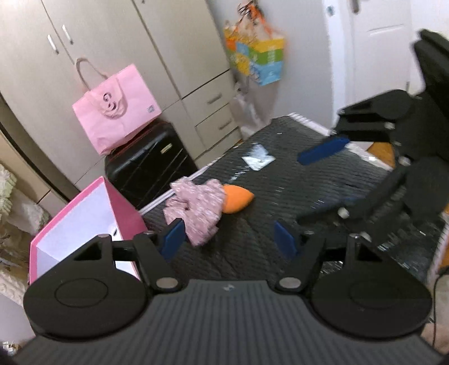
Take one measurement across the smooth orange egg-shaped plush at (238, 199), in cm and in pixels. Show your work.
Real size ≈ 3.6 cm
Edge pixels: (238, 186), (238, 211)
Size in the image = 211 − 186 = 25 px
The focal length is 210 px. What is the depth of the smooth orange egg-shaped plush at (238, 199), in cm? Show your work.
Distance = focal length × real size ÷ size in the image = 210 × 3.6 ÷ 25 = 30.2 cm
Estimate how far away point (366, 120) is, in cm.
16.7
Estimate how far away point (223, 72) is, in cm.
109.6
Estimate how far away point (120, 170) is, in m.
0.76
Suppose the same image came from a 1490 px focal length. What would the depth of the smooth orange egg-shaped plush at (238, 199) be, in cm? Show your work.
Distance = focal length × real size ÷ size in the image = 1490 × 3.6 ÷ 25 = 214.6 cm
